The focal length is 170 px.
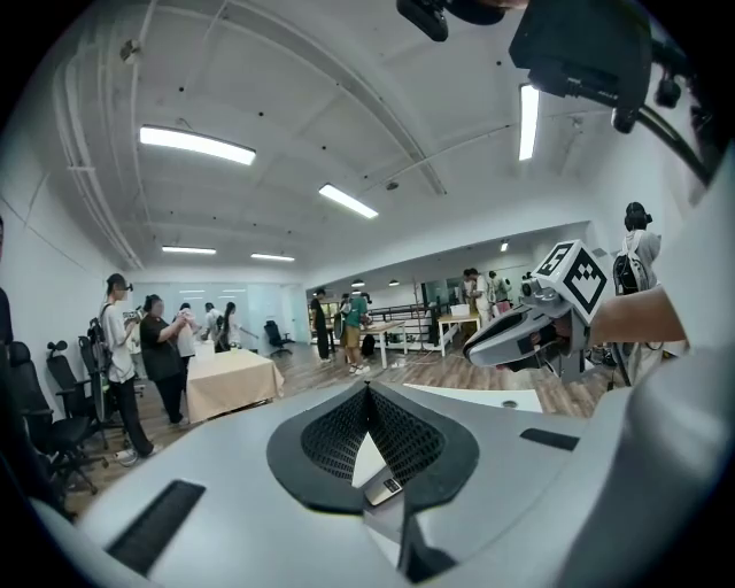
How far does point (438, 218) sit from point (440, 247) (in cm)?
64.1

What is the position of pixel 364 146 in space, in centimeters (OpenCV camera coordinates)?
(-3.0, -232.1, 219.2)

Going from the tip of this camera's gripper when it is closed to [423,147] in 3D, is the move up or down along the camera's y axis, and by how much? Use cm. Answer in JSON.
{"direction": "up", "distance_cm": 228.2}

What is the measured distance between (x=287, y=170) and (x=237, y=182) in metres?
0.979

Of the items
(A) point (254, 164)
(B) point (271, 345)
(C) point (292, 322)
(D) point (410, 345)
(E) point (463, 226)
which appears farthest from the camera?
(C) point (292, 322)

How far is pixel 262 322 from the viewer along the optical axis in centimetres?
490.0

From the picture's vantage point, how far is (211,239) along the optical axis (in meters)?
3.765

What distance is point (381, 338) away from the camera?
10.031 feet

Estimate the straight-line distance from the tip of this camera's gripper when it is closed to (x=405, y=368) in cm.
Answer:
316.1

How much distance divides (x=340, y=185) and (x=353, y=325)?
273.3cm

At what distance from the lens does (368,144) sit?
214.8 centimetres

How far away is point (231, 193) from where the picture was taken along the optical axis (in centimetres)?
258.6

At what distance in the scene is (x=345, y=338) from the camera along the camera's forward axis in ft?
9.578

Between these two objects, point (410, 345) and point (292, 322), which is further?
point (292, 322)

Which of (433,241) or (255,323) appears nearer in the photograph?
(433,241)

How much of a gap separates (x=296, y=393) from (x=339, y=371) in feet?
3.234

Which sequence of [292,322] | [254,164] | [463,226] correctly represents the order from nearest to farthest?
[254,164] < [463,226] < [292,322]

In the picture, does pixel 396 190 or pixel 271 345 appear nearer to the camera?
pixel 396 190

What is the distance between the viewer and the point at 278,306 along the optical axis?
5.409m

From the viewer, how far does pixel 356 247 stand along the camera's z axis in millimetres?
4711

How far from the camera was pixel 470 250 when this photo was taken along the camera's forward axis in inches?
257.38

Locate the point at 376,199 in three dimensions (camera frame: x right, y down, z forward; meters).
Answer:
(0.210, -2.141, 3.525)

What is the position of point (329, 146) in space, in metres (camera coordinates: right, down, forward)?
(-0.568, -2.277, 2.120)

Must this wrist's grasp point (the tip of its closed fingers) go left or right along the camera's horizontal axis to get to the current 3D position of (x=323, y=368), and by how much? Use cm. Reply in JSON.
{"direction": "left", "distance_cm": 91.4}

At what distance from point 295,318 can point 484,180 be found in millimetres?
6847

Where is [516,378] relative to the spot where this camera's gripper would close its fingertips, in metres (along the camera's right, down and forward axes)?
(1.923, 1.008, 1.597)

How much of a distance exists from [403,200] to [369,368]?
3.672 metres
